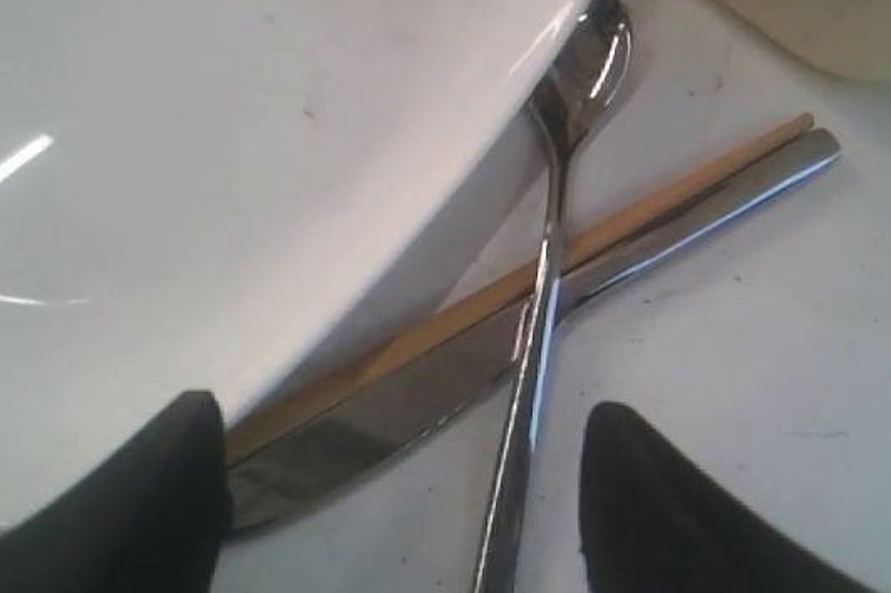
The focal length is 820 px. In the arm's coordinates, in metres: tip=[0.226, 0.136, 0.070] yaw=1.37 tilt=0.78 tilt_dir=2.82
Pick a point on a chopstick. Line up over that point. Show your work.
Chopstick: at (267, 424)
Spot straight below the gripper: (381, 533)
Error right in the image ≈ -0.026 m
Error up in the image ≈ 0.021 m
Image right, in the arm's axes = (cos(yaw), sin(yaw)) = (cos(1.37), sin(1.37)) = (0.199, 0.980)
Image up, in the arm's axes = (-sin(yaw), cos(yaw)) = (-0.980, 0.199)
Move = error right × image right + error up × image up = -0.026 × (0.199, 0.980) + 0.021 × (-0.980, 0.199) = (-0.026, -0.021) m
Target = tip + move = (0.226, 0.136) + (-0.026, -0.021) = (0.200, 0.115) m
Distance to move = √((-0.026)² + (-0.021)²) = 0.033 m
Lined up already (within 0.02 m)? 0.033 ≥ 0.02, so no
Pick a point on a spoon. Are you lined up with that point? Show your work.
Spoon: at (575, 91)
Spot straight below the gripper: (381, 533)
Error right in the image ≈ 0.048 m
Error up in the image ≈ 0.115 m
Image right, in the arm's axes = (cos(yaw), sin(yaw)) = (cos(1.37), sin(1.37)) = (0.199, 0.980)
Image up, in the arm's axes = (-sin(yaw), cos(yaw)) = (-0.980, 0.199)
Move = error right × image right + error up × image up = 0.048 × (0.199, 0.980) + 0.115 × (-0.980, 0.199) = (-0.103, 0.070) m
Target = tip + move = (0.226, 0.136) + (-0.103, 0.070) = (0.123, 0.206) m
Distance to move = √((-0.103)² + 0.070²) = 0.125 m
Lined up (within 0.02 m)? 0.125 ≥ 0.02, so no
